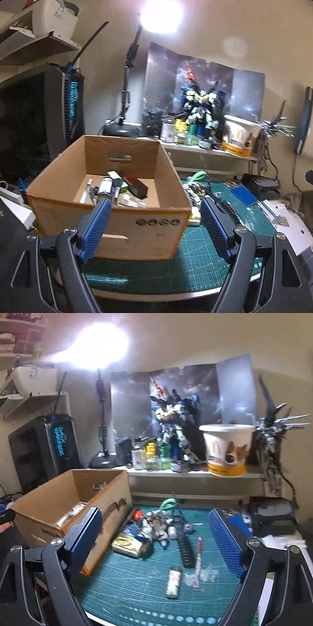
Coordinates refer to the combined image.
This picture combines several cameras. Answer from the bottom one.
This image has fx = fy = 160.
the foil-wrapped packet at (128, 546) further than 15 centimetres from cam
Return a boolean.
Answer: true
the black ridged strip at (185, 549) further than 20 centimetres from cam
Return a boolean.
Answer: true
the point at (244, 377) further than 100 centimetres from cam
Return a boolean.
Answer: false
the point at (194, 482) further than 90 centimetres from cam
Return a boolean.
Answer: false
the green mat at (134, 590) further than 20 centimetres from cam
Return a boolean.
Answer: true
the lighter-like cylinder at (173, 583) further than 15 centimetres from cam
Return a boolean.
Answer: true
